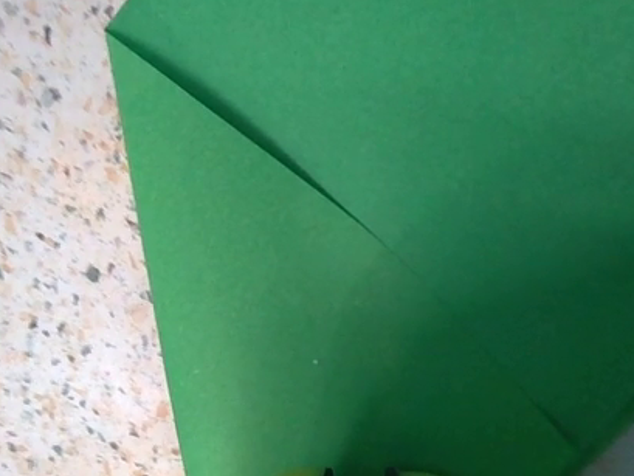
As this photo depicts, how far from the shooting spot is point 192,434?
10.8cm

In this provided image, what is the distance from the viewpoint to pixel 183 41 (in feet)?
0.34

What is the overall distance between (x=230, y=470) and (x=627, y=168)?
79 mm

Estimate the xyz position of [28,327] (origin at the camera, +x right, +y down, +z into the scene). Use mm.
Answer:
(-63, 20, 135)

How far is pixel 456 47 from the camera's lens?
0.08 meters

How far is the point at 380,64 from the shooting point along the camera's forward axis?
0.09 meters

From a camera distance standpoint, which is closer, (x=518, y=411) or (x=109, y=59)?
(x=518, y=411)

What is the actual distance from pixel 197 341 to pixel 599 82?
7.4 cm

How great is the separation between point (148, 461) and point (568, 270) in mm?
88

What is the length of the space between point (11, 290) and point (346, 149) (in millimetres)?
90

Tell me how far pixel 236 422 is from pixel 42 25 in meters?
0.09

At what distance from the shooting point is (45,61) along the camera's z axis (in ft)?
0.42

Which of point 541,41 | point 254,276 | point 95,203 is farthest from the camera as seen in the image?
point 95,203

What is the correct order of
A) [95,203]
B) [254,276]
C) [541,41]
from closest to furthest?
[541,41] → [254,276] → [95,203]

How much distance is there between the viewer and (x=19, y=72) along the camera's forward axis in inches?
5.16

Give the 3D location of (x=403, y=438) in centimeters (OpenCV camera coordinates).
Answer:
(1.3, 3.0, 8.8)

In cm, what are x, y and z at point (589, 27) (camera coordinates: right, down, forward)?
(3.3, -2.5, 7.2)

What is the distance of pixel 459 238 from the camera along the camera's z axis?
82 mm

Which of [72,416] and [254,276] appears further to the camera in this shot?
[72,416]

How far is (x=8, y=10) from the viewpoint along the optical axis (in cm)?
13.2

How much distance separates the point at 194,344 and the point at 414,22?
2.49 inches

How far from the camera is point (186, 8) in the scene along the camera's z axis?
10.3 cm
